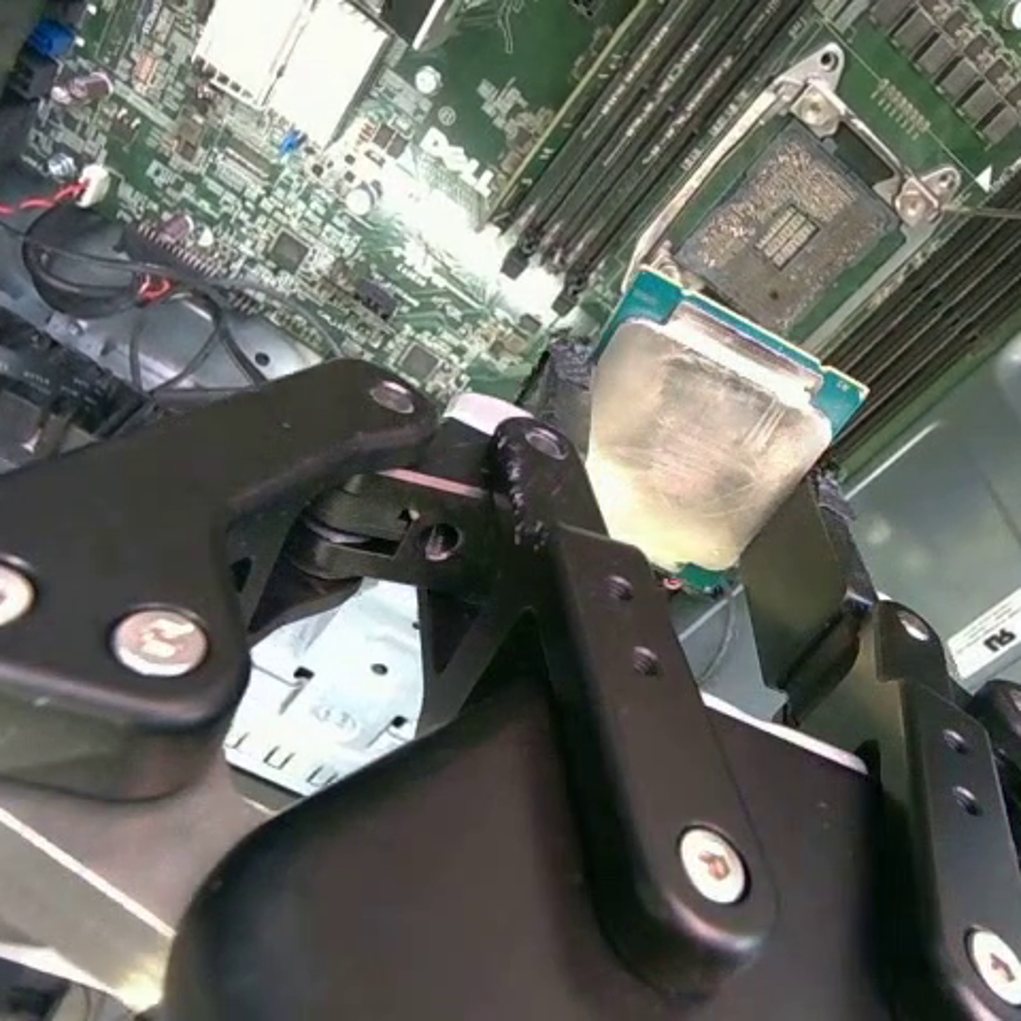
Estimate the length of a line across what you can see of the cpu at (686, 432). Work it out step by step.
True span ≈ 4.1 cm
Edges: (592, 378), (789, 492)
Apparent span = √((789 - 592)² + (492 - 378)²) = 228 px
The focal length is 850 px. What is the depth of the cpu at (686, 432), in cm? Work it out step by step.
Distance = focal length · true span / apparent span = 850 · 4.1 / 228 = 15.3 cm
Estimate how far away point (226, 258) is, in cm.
29.6
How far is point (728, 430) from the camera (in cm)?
14.3
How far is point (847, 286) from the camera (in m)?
0.296
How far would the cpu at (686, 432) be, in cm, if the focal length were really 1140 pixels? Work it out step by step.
Distance = focal length · true span / apparent span = 1140 · 4.1 / 228 = 20.5 cm
